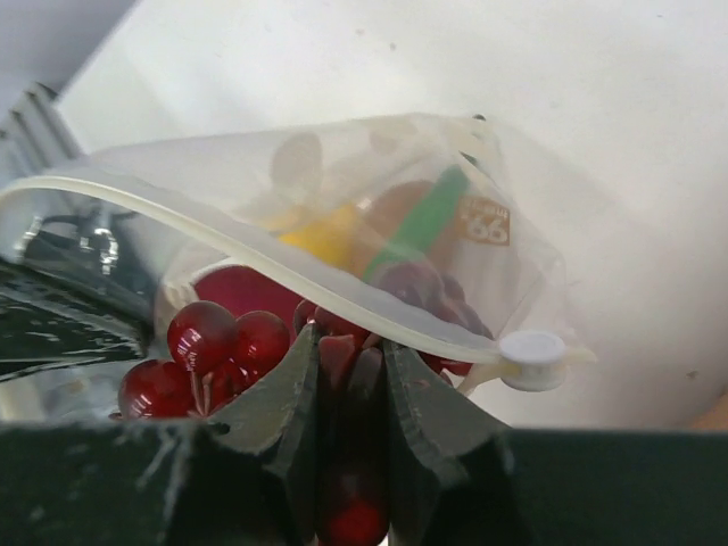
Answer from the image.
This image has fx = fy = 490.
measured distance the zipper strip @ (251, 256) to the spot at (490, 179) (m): 0.251
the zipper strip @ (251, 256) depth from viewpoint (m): 0.121
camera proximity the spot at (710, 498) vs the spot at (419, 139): spot at (710, 498)
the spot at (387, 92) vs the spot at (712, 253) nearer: spot at (712, 253)
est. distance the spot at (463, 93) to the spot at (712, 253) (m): 0.191
